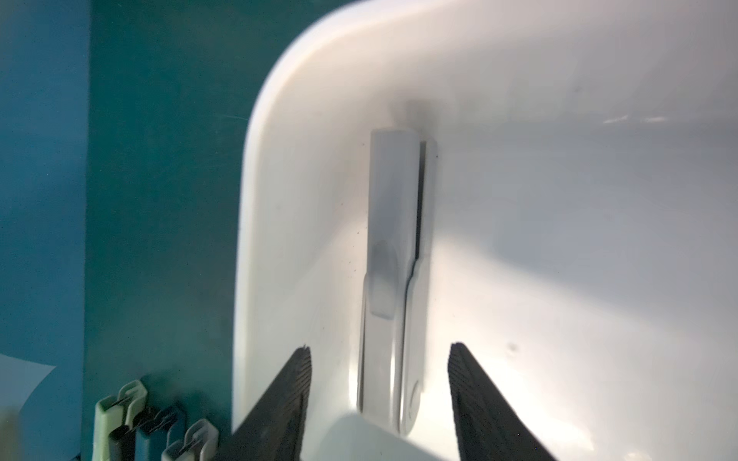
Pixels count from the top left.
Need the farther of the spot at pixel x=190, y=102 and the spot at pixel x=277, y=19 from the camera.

spot at pixel x=190, y=102

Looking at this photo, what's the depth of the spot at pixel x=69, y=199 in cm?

35.5

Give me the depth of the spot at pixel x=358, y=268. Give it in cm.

13.4

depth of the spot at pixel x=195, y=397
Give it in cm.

25.9

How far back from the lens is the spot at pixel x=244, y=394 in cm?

10.3

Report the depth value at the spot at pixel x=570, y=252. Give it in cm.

11.1

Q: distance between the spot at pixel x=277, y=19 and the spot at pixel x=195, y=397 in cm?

32.9

